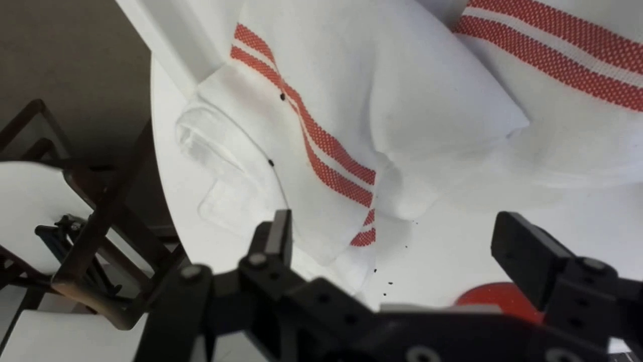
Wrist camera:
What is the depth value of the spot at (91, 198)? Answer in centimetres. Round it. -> Roughly 85 centimetres
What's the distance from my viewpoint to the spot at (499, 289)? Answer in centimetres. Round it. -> Roughly 32 centimetres
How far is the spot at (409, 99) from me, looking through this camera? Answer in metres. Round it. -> Roughly 0.20 metres
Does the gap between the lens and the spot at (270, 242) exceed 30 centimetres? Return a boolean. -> False
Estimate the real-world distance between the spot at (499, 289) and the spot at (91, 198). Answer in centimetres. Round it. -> Roughly 87 centimetres
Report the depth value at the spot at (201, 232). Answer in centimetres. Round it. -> Roughly 35 centimetres
